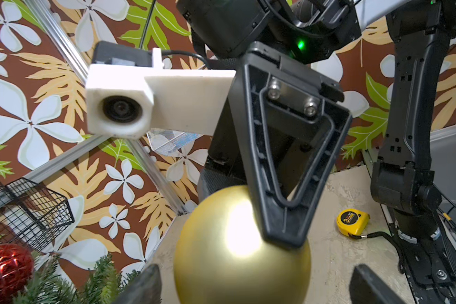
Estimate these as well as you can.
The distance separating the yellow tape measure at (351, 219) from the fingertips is 45.0 cm.
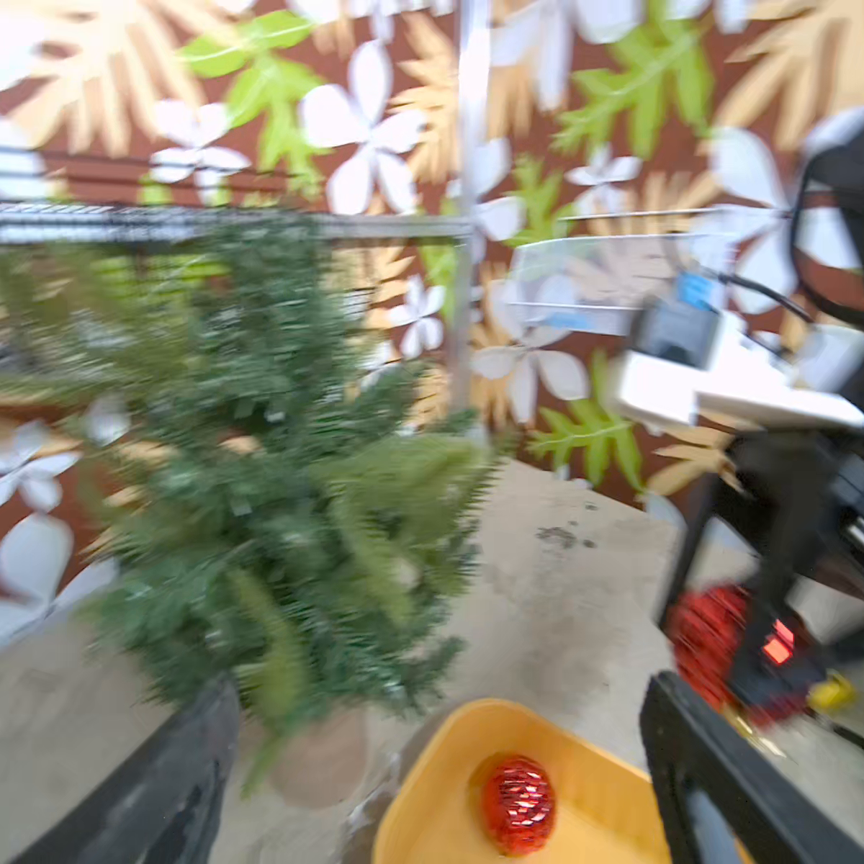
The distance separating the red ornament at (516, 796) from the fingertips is 31.7 cm.
